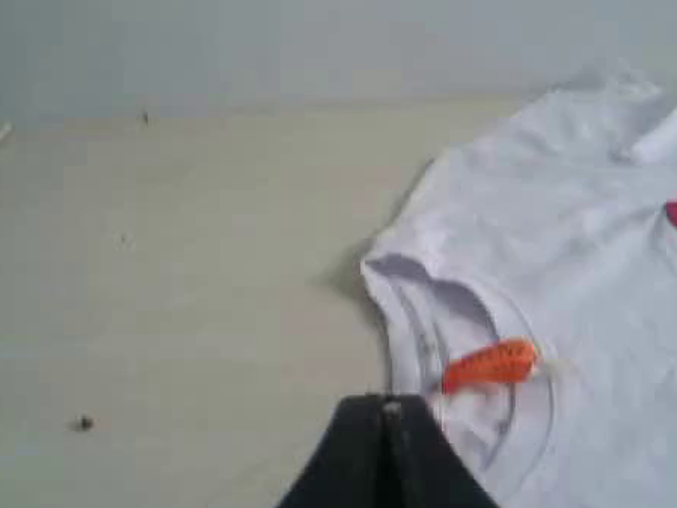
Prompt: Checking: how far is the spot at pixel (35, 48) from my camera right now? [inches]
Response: 26 in

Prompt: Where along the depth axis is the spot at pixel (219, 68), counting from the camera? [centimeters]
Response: 66 cm

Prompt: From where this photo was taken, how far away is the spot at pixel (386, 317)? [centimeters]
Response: 42 cm

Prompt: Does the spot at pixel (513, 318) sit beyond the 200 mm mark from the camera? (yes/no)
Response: yes

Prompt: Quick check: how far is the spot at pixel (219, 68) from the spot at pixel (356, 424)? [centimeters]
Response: 60 cm

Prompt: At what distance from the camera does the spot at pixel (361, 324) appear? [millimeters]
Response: 419 mm

